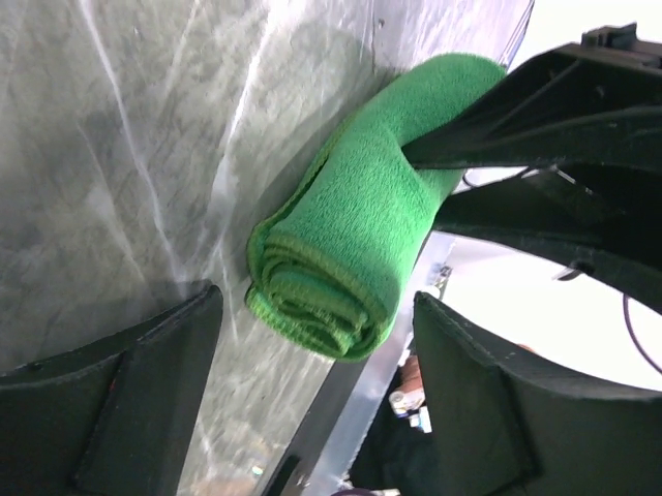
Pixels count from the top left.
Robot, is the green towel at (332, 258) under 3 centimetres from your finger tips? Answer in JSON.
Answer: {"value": true}
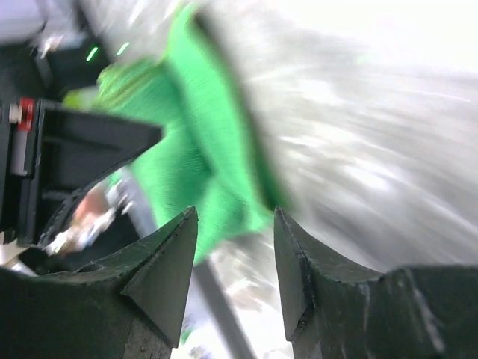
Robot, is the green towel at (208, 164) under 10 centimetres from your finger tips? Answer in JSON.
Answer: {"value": true}
